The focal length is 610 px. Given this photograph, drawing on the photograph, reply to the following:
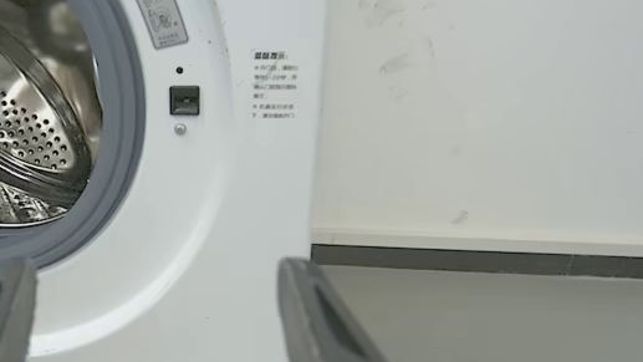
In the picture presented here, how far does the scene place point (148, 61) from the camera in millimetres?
444

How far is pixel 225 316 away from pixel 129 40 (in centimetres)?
23.8

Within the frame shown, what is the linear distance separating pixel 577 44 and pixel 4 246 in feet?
2.931

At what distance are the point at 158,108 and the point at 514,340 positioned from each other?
2.492 ft

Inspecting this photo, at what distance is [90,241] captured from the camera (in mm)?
502

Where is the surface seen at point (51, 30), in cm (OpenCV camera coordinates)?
(-36.2, -21.1, 79.7)

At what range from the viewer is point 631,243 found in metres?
1.199

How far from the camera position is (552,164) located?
1137mm

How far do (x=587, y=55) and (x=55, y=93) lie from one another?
793 mm

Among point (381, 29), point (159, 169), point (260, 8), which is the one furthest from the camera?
point (381, 29)

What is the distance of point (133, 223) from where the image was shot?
495mm

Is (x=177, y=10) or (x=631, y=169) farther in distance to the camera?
(x=631, y=169)

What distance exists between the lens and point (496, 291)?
1.150 m

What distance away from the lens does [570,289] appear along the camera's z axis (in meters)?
1.177

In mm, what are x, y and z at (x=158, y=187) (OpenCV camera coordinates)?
(-129, 3, 485)

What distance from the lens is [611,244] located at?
1190mm

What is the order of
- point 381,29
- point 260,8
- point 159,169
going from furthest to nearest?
point 381,29, point 159,169, point 260,8

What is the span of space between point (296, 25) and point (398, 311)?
736 millimetres

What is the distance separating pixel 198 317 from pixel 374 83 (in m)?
0.634

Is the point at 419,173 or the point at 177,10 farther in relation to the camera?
the point at 419,173

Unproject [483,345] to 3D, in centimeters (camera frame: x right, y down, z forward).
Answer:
(23.7, 25.1, 101.3)

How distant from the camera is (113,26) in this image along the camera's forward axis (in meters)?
0.432
